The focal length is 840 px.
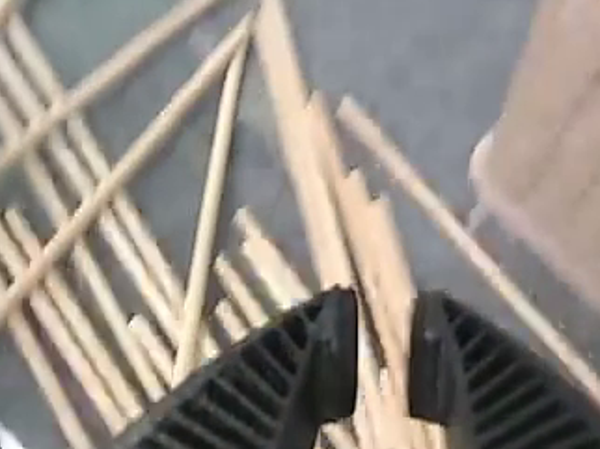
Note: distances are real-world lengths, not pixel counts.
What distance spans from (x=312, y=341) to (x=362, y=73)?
0.227 meters

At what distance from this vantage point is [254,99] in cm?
32.9

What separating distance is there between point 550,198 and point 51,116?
190 mm

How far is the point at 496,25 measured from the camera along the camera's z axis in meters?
0.331

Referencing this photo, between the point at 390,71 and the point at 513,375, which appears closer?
the point at 513,375

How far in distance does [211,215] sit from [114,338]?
5.4 centimetres

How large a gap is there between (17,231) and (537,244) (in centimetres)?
18.9

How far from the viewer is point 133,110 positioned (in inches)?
13.06

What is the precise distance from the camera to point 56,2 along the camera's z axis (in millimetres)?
347

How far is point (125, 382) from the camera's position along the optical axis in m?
0.304

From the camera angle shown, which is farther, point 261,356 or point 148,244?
point 148,244

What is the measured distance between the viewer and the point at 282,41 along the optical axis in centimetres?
33.4

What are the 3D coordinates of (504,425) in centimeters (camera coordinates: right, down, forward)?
(2.4, 2.4, 10.0)

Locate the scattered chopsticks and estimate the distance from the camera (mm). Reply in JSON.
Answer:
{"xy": [187, 233], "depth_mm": 318}

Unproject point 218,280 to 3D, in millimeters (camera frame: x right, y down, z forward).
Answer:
(-29, 20, 312)

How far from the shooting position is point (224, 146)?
32.5cm

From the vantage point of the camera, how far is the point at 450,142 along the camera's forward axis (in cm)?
32.0
